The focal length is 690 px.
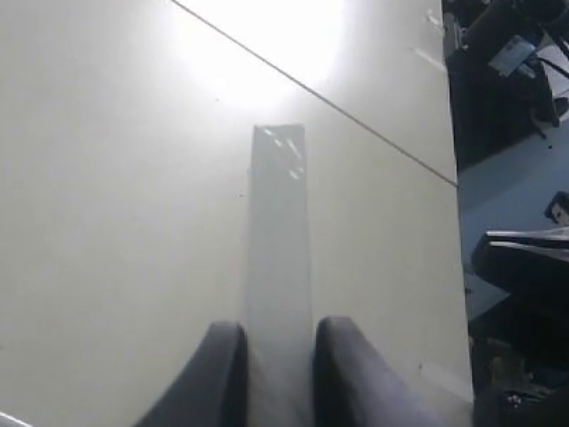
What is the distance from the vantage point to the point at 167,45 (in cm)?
65.2

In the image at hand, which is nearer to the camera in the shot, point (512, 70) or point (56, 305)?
point (56, 305)

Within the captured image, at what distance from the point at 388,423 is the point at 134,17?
0.63 meters

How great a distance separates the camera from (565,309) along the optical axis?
1.235 feet

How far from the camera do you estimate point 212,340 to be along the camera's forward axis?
0.10 metres

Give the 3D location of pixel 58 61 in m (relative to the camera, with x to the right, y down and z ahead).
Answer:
(-0.180, -0.121, 0.553)

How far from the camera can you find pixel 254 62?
2.363 ft

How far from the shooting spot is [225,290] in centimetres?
49.2

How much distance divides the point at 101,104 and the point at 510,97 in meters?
0.82

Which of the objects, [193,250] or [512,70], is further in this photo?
[512,70]

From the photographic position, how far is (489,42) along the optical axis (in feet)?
3.33

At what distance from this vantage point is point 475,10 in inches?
51.77

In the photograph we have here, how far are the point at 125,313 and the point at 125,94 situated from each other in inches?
8.44

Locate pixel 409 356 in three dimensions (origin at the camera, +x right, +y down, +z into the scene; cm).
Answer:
(10.0, 11.4, 55.6)

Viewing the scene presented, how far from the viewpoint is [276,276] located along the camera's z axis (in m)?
0.11

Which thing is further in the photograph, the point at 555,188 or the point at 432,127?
the point at 555,188

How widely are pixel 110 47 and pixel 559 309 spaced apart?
16.66 inches

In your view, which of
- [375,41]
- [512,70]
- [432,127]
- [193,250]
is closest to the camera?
[193,250]

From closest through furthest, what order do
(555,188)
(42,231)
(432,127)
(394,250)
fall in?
(42,231) < (394,250) < (432,127) < (555,188)

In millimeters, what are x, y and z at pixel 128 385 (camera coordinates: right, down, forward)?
(-90, 100, 401)

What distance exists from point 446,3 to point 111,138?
103.3 cm

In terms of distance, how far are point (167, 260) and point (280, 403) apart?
38.3cm

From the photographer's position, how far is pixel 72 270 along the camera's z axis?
431 mm
